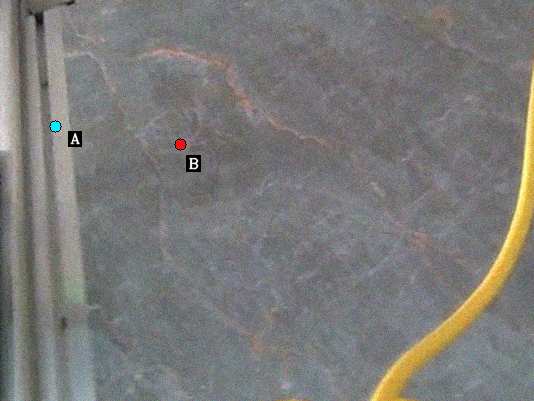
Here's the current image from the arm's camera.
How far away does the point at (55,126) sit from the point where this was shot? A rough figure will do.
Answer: 46 centimetres
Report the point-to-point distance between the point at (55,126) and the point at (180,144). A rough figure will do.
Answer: 11 centimetres
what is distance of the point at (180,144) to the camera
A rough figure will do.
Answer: 42 centimetres
